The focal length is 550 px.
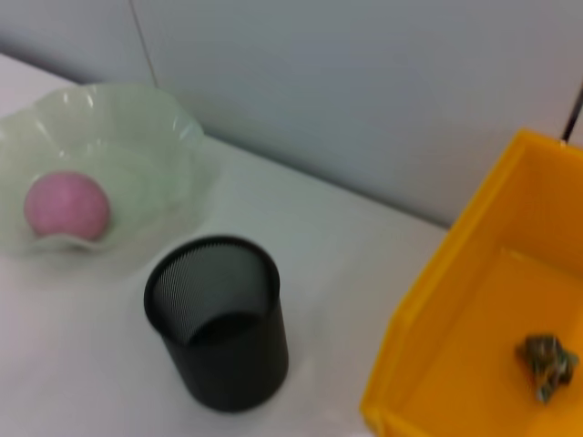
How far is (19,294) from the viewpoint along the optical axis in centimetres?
46.7

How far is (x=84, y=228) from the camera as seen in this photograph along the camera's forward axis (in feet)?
1.52

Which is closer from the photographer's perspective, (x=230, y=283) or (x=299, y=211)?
(x=230, y=283)

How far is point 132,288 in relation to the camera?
0.46 m

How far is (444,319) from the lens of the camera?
1.258ft

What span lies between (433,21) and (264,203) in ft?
0.74

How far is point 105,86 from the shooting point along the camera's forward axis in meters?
0.56

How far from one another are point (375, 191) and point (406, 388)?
0.20 meters

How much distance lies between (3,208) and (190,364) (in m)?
0.26

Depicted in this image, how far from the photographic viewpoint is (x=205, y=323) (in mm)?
426

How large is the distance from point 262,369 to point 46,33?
0.52 metres

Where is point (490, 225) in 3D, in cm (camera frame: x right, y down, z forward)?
(13.3, 0.4, 38.3)

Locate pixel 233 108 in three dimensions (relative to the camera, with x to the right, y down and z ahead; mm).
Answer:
(-64, -111, 550)

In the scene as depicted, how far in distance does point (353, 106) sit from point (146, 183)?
8.37 inches

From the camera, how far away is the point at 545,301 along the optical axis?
17.04 inches

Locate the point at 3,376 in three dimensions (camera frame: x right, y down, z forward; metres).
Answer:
(-0.222, 0.118, 0.419)

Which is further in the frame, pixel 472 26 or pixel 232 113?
pixel 232 113

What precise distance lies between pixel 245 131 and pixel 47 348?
27.2 centimetres

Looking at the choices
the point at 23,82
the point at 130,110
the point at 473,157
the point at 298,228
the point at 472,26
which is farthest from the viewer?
the point at 23,82

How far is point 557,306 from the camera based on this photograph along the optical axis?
43.0 cm

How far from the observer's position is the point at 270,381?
0.38 meters

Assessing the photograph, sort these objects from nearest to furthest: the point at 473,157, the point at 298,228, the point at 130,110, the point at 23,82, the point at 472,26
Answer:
the point at 472,26, the point at 473,157, the point at 298,228, the point at 130,110, the point at 23,82

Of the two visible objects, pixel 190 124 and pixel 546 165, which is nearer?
pixel 546 165
